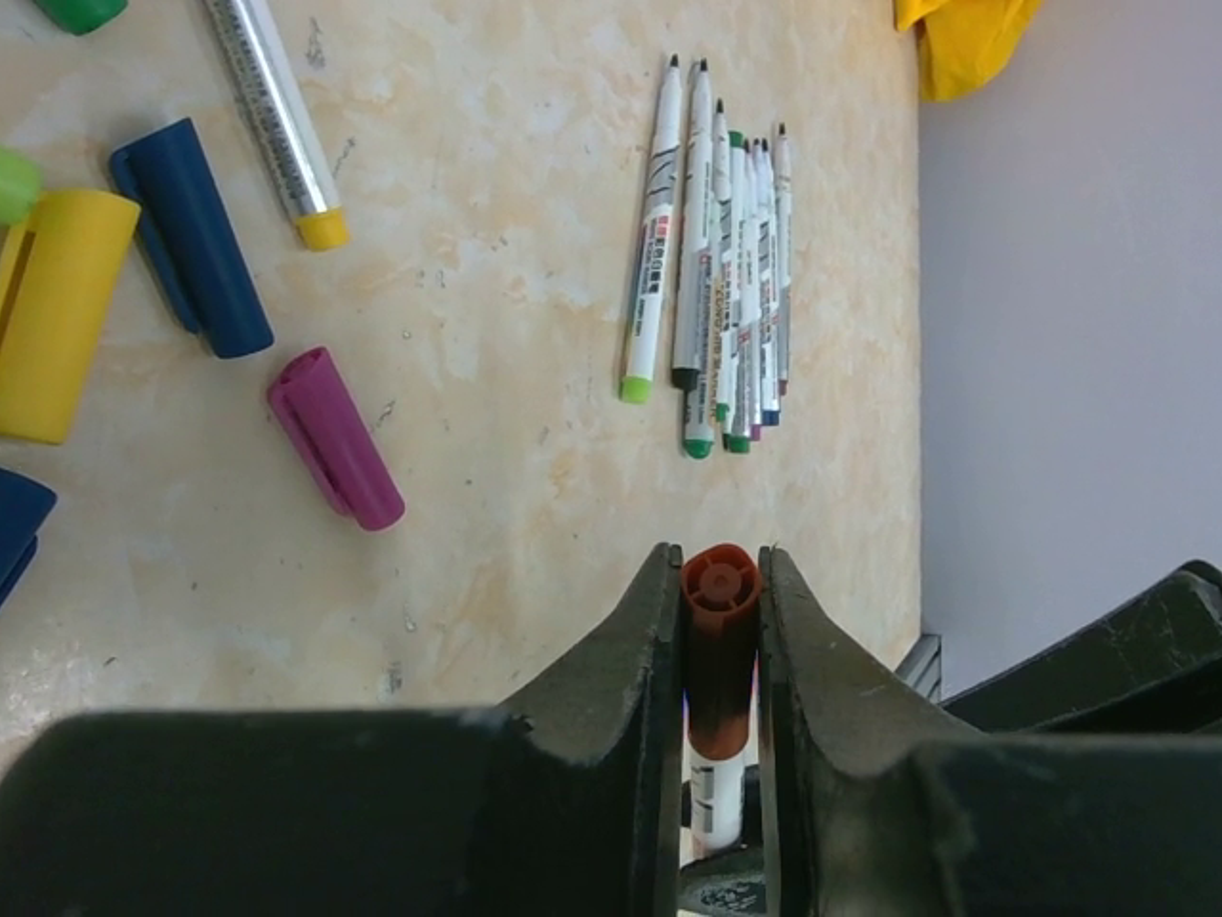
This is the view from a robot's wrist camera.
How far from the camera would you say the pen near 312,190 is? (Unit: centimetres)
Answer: 16.7 centimetres
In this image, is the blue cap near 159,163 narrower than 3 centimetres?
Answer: Yes
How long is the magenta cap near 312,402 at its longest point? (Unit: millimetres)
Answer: 41 millimetres
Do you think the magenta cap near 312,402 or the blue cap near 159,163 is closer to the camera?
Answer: The blue cap
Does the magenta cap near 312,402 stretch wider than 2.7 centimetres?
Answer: No
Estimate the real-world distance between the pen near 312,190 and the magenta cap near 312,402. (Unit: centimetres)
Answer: 4.3 centimetres
